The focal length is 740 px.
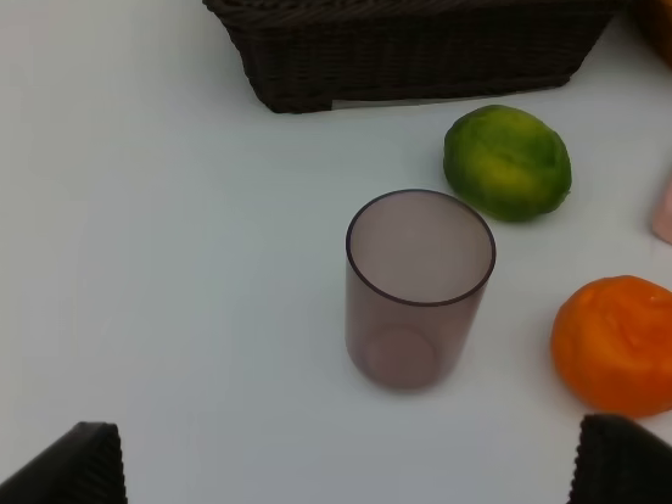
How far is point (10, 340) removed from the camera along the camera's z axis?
0.398 m

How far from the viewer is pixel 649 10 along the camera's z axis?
55.7 cm

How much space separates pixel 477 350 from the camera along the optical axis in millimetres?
407

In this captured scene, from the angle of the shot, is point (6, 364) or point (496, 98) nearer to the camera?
point (6, 364)

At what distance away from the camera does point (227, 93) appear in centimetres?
53.2

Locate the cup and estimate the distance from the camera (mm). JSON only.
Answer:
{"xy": [419, 286], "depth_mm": 362}

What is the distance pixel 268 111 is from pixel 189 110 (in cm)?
5.5

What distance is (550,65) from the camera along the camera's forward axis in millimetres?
511

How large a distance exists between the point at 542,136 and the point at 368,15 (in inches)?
4.92

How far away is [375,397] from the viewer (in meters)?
0.386

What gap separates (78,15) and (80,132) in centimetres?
13.5

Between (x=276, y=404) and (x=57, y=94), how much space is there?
28.9 centimetres

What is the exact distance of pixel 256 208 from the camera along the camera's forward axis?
1.524 ft

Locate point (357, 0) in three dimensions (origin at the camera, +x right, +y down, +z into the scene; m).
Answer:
(0.012, -0.147, 0.438)

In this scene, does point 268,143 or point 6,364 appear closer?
point 6,364

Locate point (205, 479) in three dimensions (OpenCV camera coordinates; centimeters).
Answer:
(-6.3, 10.9, 35.5)

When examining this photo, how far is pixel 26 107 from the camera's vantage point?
0.513 m

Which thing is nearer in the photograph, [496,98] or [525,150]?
[525,150]
